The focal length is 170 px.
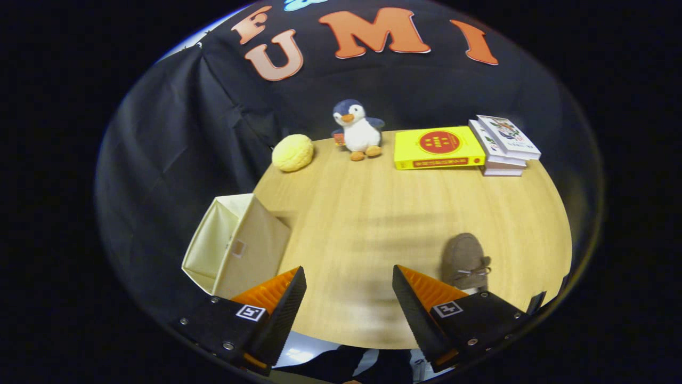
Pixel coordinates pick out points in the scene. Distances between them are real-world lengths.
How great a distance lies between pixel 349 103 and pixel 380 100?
0.728 feet

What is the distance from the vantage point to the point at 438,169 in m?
0.455

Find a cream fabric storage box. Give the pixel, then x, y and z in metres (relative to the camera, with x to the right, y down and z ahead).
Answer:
(240, 245), at (-0.211, 0.106, 0.289)

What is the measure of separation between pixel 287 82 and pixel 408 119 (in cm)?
60.9

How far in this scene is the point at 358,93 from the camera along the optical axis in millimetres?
604

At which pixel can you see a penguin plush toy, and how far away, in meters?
[357, 130], 0.522 meters

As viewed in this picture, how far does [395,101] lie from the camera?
1.927 ft

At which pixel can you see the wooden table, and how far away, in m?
[373, 224], 0.403 m

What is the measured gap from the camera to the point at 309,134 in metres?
0.920

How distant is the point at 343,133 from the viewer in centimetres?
55.9

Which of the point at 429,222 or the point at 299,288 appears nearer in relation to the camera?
the point at 299,288

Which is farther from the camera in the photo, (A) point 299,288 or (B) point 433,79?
(B) point 433,79

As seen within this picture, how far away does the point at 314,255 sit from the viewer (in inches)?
15.38

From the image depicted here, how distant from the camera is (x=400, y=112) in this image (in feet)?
2.046

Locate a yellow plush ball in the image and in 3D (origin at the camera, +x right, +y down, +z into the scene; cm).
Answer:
(292, 152), at (-19.3, -18.9, 58.6)

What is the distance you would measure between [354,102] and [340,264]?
0.529 meters

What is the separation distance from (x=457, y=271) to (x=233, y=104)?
4.228ft

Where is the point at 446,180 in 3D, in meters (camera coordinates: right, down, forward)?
(0.273, -0.058, 0.420)

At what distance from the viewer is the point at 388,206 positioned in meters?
0.424

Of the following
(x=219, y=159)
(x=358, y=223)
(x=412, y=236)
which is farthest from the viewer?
(x=219, y=159)

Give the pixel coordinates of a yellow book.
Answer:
(438, 148)

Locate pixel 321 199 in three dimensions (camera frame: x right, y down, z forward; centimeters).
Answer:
(-7.5, 0.3, 50.9)

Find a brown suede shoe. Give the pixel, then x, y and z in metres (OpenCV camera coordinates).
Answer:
[464, 258], at (0.199, 0.116, 0.229)
